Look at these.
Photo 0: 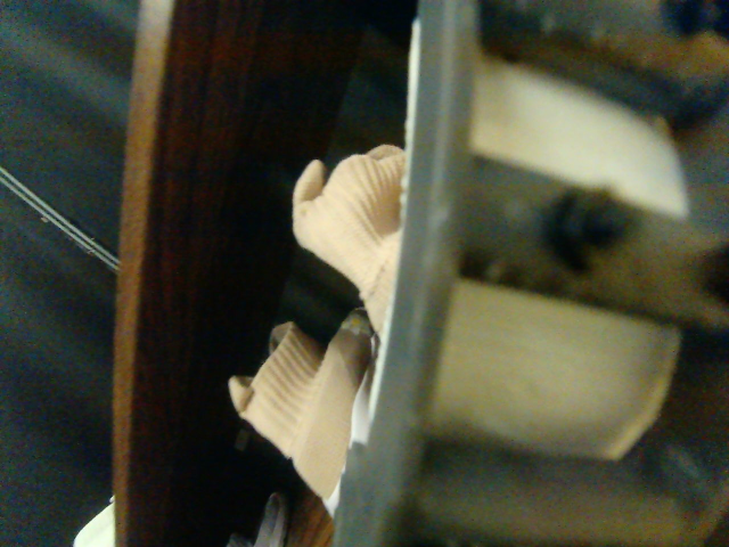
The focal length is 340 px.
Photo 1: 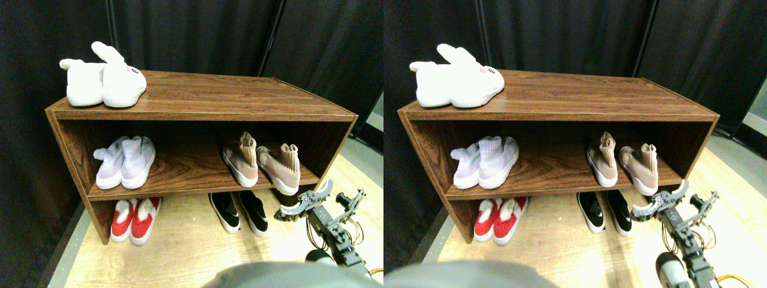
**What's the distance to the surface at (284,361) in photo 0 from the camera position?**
That's 0.171 metres.

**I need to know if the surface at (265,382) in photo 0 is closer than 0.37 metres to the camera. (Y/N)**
Y

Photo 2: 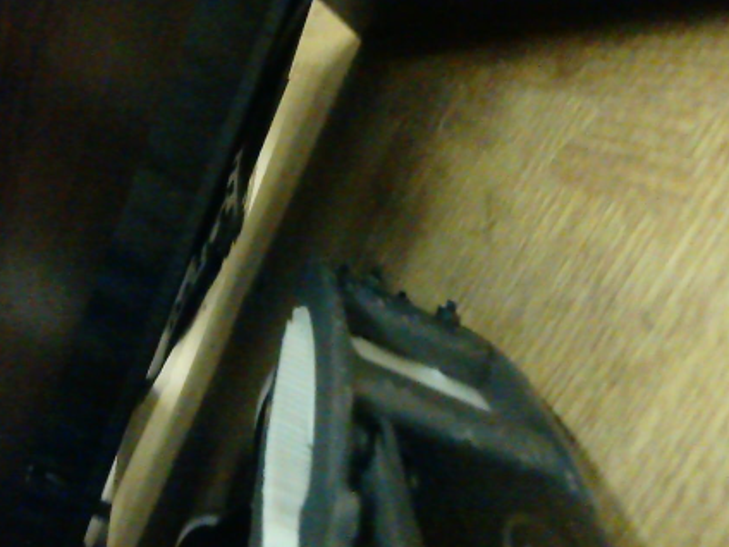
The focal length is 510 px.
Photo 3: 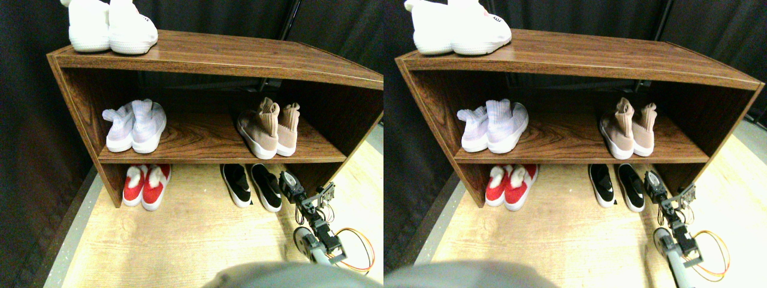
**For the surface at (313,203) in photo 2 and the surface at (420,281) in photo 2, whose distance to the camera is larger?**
It would be the surface at (313,203) in photo 2.

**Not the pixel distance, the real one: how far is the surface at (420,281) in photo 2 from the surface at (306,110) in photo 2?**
Roughly 0.221 metres in a straight line.

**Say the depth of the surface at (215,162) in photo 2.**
Roughly 0.454 metres from the viewpoint.

